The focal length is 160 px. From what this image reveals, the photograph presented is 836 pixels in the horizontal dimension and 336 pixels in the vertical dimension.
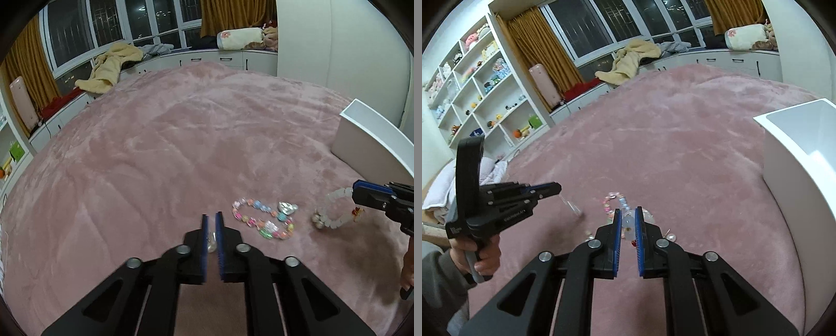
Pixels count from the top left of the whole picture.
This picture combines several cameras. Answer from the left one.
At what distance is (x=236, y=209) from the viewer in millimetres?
207

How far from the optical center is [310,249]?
160mm

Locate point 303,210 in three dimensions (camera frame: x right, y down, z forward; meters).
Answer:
(0.135, 0.046, 0.196)

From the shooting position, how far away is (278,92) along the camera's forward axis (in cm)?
42.6

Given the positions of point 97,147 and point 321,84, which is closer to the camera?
point 97,147

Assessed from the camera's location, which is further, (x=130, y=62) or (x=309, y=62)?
(x=130, y=62)

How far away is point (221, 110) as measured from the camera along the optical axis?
0.356 m

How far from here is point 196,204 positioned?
21.6 centimetres

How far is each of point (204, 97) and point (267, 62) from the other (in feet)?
3.946

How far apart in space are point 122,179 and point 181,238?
14.5 cm

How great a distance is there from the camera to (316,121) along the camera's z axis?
31.9cm

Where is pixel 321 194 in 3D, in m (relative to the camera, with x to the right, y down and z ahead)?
(0.175, 0.026, 0.203)

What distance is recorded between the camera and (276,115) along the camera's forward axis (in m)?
0.339

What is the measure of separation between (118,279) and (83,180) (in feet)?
0.944

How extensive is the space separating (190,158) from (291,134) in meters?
0.214

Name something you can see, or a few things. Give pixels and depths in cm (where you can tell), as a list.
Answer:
- pink bed (181, 142): 28.6 cm
- colorful bead bracelet (261, 220)
- white bead bracelet (333, 207)
- shiny clear heart (287, 207)

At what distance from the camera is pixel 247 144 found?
0.914ft

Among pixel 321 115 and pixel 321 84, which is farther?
pixel 321 84
